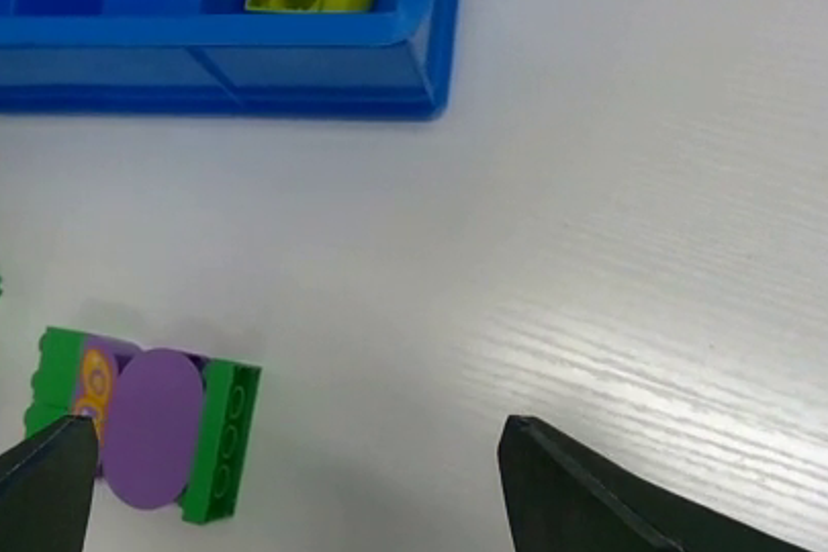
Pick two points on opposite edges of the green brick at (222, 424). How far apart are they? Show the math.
Real size ≈ 6.2 cm
Opposite edges: (204, 524), (234, 364)
Size in the image = √((234 − 204)² + (524 − 364)²) = 163 px
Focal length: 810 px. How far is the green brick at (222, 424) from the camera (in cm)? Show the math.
Distance from the camera = focal length × real size / size in the image = 810 × 6.2 / 163 = 30.8 cm
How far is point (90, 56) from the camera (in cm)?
31.5
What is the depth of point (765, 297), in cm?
28.3
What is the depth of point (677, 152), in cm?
29.8
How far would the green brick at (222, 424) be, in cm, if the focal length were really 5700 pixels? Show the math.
Distance from the camera = focal length × real size / size in the image = 5700 × 6.2 / 163 = 216.8 cm
